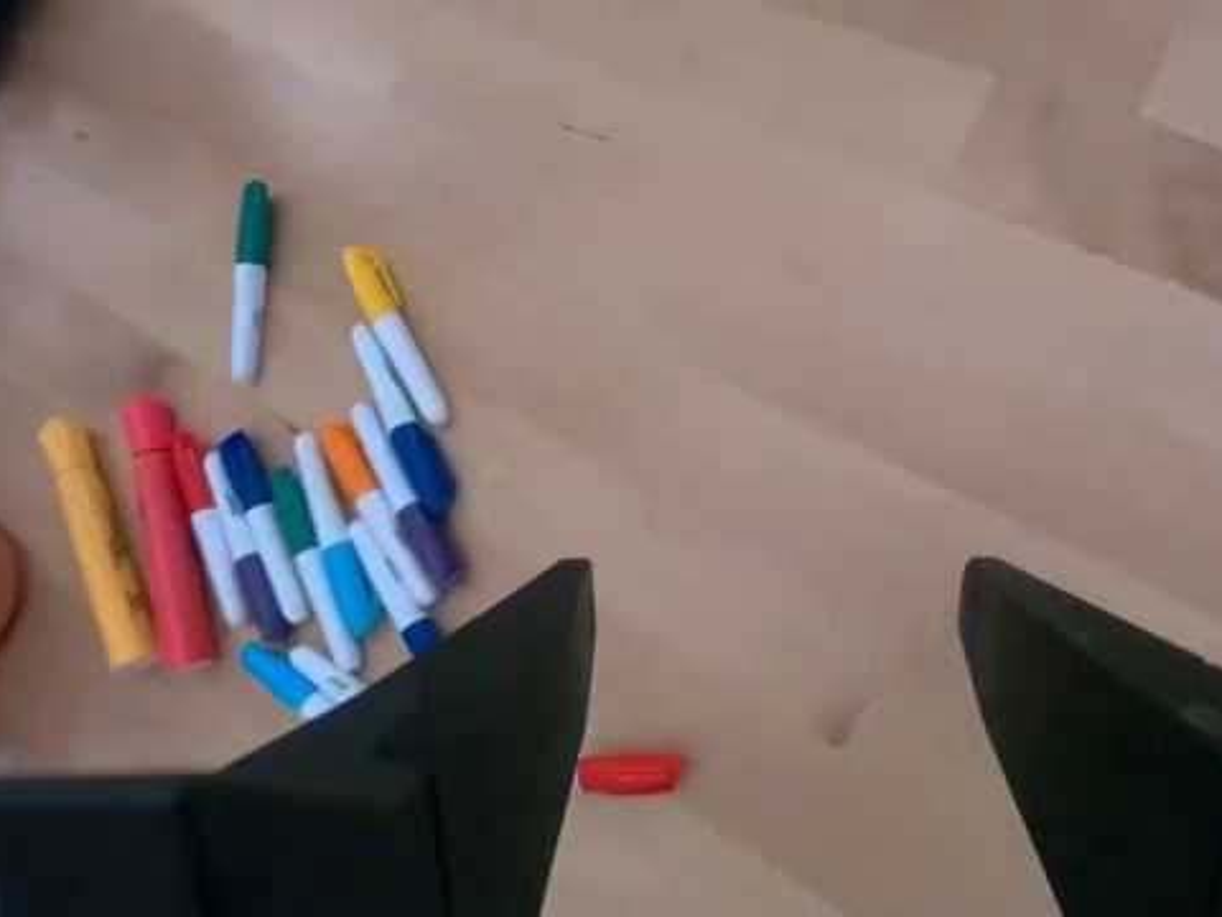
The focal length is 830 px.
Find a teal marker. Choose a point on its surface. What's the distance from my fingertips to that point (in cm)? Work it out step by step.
Where the fingertips would meet: pixel (801, 597), depth ≈ 10.9 cm
Teal marker: pixel (253, 245), depth ≈ 35.6 cm
Ahead = object depth − fingertip depth = 35.6 − 10.9 = 24.7 cm
Right of the fingertips ≈ -21.4 cm
Down from the fingertips ≈ -11.0 cm
Straight-line distance = √(ahead² + right² + down²) = √(24.7² + (-21.4)² + (-11.0)²) = 34.5 cm
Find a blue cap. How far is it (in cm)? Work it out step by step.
Position in the image: (243, 462)
Edges: (230, 433), (259, 504)
Size in the image = √((259 − 230)² + (504 − 433)²) = 77 px
Physical size ≈ 3.3 cm
Distance from the camera = focal length × physical size ÷ size in the image = 830 × 3.3 ÷ 77 = 35.6 cm
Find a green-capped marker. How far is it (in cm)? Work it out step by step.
Position in the image: (294, 518)
Edges: (278, 470), (346, 670)
Size in the image = √((346 − 278)² + (670 − 470)²) = 211 px
Physical size ≈ 8.8 cm
Distance from the camera = focal length × physical size ÷ size in the image = 830 × 8.8 ÷ 211 = 34.6 cm
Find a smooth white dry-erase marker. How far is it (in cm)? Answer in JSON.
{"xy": [378, 294], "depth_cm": 33.7}
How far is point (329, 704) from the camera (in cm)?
31.8
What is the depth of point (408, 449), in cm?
32.2
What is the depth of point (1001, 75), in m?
0.292
